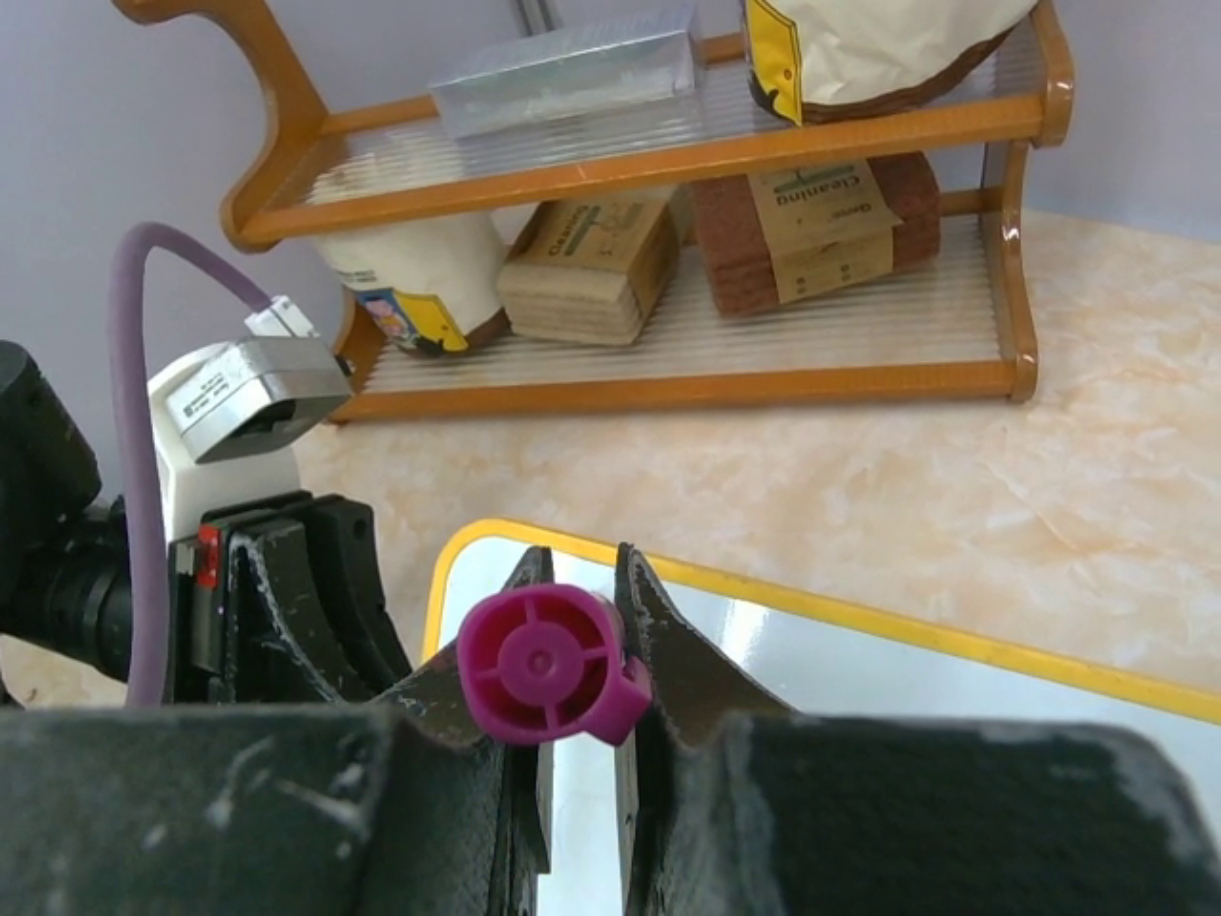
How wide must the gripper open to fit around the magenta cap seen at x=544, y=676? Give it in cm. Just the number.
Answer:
1.5
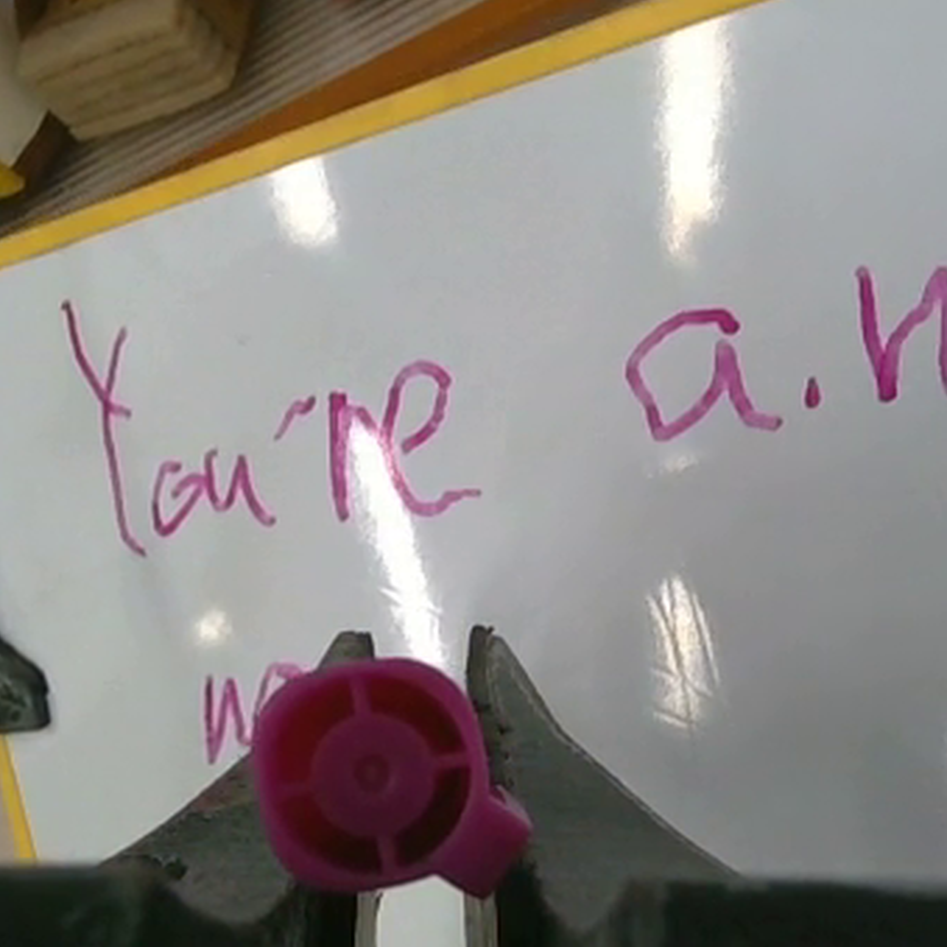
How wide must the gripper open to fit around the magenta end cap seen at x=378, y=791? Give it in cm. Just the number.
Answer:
1.6
